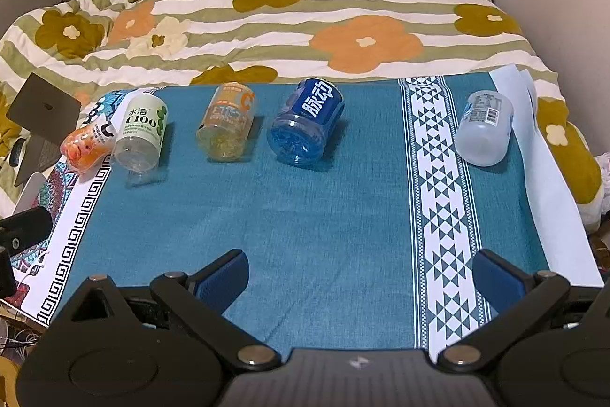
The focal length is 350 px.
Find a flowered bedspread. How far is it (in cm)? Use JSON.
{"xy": [343, 24], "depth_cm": 94.3}
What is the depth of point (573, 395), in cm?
4.0
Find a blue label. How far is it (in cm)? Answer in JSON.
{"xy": [320, 102], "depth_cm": 38.8}
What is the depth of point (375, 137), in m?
0.433
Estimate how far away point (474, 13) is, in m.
1.001
